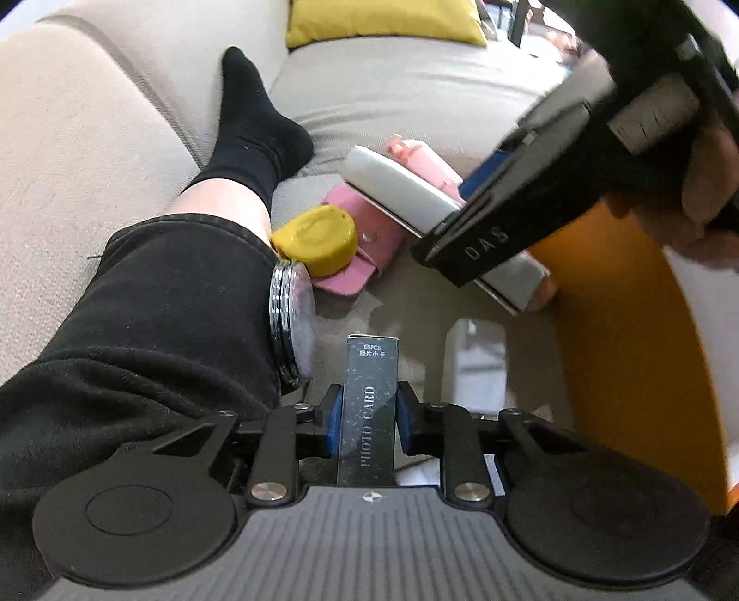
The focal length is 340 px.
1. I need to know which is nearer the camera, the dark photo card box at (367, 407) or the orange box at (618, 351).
dark photo card box
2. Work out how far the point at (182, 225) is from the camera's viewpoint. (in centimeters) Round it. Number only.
18
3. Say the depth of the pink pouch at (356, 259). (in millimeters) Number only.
242
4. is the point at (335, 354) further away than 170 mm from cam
yes
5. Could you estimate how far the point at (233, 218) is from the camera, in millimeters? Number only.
208
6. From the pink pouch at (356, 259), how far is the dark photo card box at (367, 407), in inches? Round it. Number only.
5
